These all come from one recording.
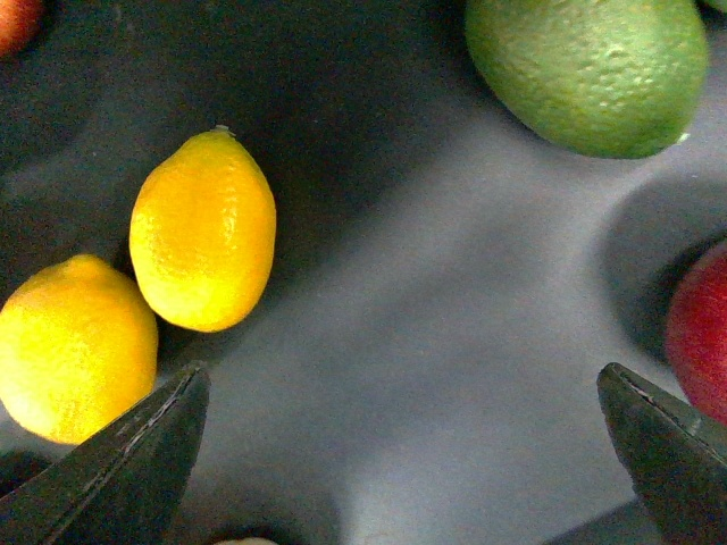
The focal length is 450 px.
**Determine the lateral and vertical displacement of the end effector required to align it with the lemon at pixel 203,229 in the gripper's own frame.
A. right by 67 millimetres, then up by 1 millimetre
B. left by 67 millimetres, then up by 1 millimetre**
B.

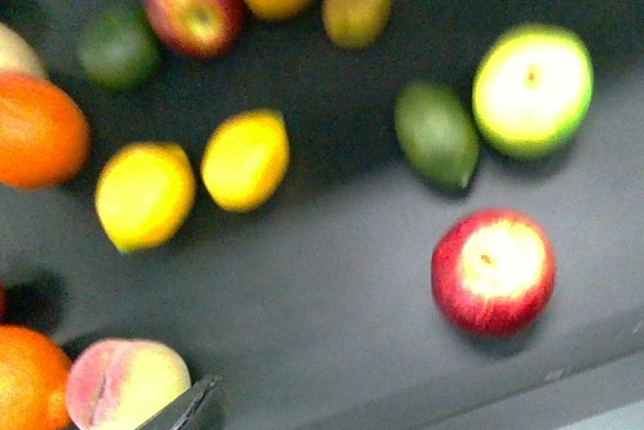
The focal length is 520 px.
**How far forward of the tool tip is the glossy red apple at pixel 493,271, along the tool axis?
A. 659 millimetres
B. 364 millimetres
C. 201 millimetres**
C.

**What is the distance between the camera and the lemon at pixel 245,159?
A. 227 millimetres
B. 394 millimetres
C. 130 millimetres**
B.

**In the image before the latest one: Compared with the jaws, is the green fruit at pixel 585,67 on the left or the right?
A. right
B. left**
A.

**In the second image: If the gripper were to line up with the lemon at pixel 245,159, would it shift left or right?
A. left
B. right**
A.

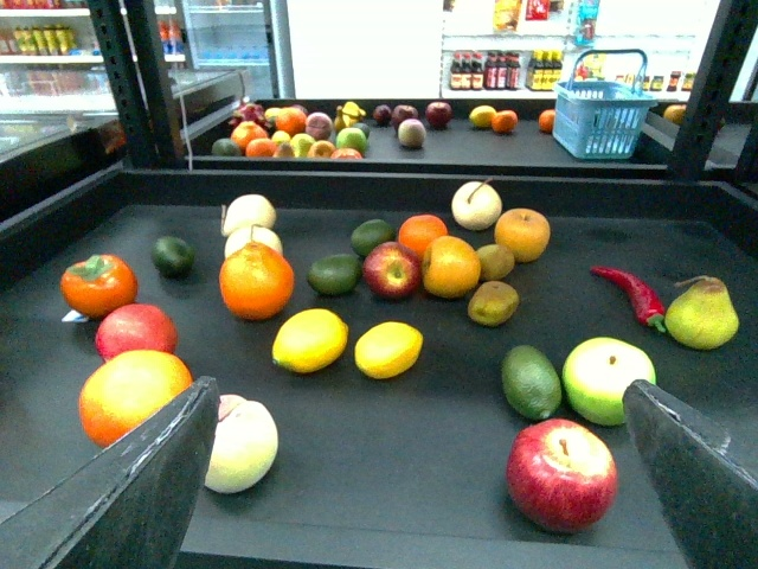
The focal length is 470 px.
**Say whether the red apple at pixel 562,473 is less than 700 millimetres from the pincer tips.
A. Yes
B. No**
A.

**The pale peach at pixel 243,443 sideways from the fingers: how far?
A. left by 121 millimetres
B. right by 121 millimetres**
A.

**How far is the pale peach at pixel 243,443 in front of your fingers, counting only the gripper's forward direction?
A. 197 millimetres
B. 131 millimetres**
A.

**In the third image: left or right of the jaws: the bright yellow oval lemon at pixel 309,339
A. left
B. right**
A.

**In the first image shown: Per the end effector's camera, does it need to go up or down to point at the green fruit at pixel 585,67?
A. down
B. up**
B.

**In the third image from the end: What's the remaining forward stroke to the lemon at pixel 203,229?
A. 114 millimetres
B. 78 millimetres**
B.

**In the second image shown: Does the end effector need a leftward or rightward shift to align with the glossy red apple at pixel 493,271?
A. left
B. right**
B.

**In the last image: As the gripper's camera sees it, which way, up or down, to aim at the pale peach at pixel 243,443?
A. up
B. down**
B.

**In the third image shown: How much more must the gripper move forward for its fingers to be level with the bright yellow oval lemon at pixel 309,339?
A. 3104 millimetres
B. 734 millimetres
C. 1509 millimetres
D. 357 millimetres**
D.

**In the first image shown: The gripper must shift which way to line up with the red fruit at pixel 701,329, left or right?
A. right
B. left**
A.

